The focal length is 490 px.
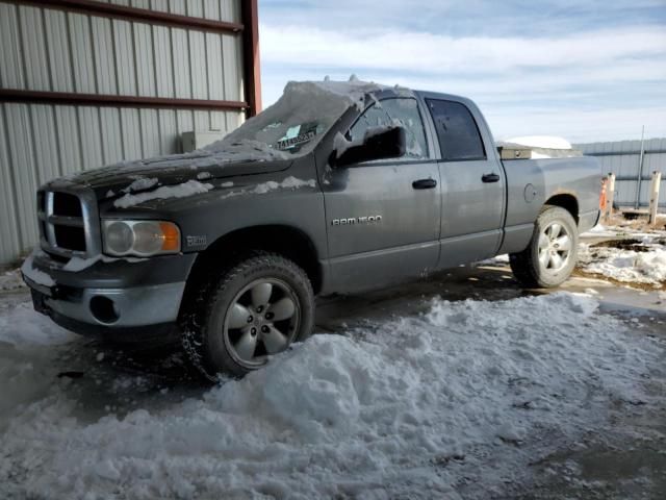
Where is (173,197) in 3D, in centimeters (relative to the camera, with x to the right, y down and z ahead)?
(-89, -29, 272)

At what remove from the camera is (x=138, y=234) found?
262cm

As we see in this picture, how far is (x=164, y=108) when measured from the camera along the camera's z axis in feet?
28.3

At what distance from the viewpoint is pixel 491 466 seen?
2.16 m

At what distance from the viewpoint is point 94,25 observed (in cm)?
783

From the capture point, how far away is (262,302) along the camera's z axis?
3.06 metres

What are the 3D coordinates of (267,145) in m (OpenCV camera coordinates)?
(-0.49, -0.79, 3.68)

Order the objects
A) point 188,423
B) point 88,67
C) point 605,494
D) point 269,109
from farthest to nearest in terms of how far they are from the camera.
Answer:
point 88,67, point 269,109, point 188,423, point 605,494

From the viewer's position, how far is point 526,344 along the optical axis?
11.2ft

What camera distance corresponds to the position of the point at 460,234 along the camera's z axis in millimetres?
4133

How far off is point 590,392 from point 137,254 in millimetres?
2650

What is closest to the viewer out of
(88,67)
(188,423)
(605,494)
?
(605,494)

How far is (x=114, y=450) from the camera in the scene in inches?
89.6

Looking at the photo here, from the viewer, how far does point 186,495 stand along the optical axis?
1.98m

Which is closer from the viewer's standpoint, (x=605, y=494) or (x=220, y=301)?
(x=605, y=494)

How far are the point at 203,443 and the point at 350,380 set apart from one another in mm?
833

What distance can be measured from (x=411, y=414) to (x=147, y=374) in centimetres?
178

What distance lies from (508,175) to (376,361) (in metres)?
2.43

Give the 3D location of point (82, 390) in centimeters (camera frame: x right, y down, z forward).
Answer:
(-153, 86, 300)

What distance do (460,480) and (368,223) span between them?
187 cm

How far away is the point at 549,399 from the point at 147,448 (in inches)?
83.7

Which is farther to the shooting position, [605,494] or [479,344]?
[479,344]

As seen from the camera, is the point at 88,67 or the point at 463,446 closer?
the point at 463,446
